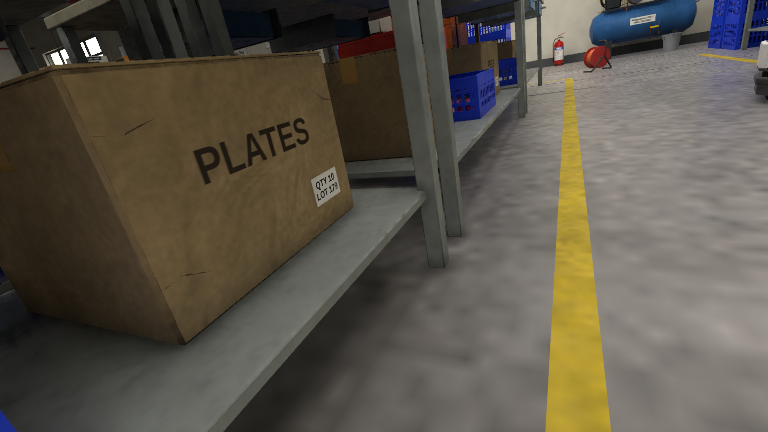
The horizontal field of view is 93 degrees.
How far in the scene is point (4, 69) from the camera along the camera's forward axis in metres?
12.531

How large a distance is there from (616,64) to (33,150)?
5.762 m

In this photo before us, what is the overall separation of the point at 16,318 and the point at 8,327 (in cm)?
2.6

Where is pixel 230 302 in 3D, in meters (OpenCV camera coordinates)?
(-0.196, 0.111, 0.469)

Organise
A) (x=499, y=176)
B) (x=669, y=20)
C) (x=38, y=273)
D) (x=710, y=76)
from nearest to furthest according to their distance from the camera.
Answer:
(x=38, y=273) < (x=499, y=176) < (x=710, y=76) < (x=669, y=20)

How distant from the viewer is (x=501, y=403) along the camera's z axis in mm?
492

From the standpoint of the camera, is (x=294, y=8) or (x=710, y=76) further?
(x=710, y=76)

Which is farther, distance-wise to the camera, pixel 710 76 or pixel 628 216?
pixel 710 76

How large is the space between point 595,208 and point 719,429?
655mm

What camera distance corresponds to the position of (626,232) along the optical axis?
0.842m

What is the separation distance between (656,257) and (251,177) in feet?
2.541

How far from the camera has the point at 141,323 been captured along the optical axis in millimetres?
427

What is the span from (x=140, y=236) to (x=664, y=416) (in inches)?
24.53

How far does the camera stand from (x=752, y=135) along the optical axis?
130.0 cm

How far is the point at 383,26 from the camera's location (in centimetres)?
276.7

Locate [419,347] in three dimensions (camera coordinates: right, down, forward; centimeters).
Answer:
(6.0, 22.1, 61.7)

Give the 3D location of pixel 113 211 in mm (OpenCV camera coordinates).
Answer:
(-262, -4, 354)

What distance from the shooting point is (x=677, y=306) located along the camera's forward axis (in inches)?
23.60

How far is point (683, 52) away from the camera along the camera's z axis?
15.052ft

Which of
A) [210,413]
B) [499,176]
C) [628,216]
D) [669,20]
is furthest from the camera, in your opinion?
[669,20]

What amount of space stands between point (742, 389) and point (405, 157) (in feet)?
2.749

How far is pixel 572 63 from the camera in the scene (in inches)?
246.75

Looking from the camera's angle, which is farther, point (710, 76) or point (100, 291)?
point (710, 76)
